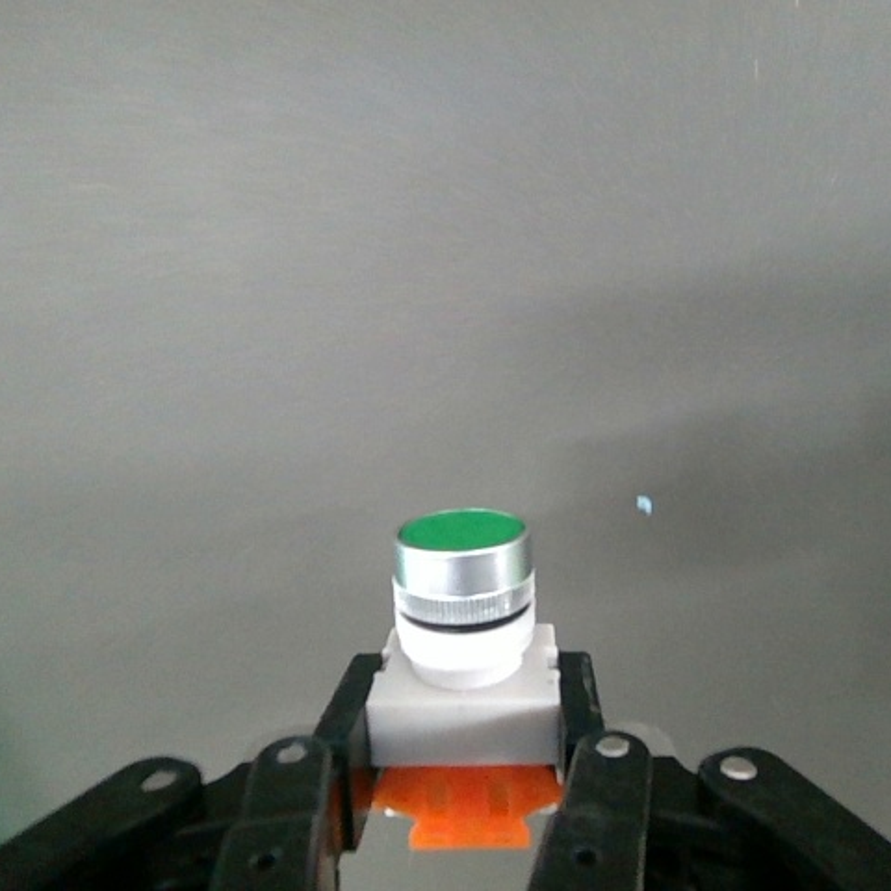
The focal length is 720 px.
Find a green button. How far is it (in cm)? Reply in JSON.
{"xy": [451, 529], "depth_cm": 14.7}
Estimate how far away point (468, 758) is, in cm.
13.8
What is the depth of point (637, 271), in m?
0.255
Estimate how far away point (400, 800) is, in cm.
14.1
